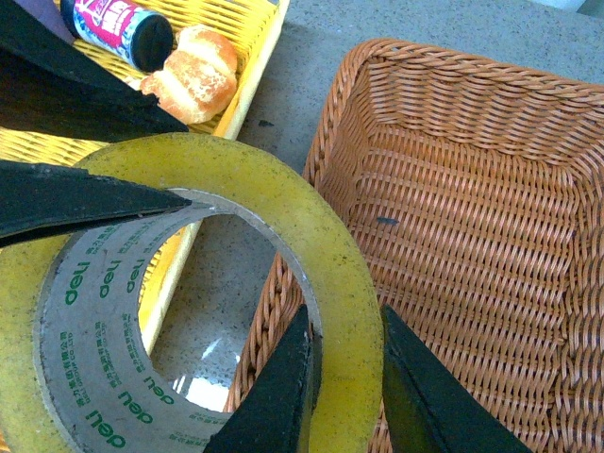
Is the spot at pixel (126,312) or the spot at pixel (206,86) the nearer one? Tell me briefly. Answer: Going with the spot at pixel (126,312).
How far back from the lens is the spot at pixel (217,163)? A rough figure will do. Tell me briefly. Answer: Estimated at 4 in.
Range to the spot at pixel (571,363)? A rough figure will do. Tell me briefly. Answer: Looks like 10 in.
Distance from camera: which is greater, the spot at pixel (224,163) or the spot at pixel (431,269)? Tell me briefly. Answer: the spot at pixel (431,269)
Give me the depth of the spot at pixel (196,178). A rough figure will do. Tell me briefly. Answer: Depth: 4 in.
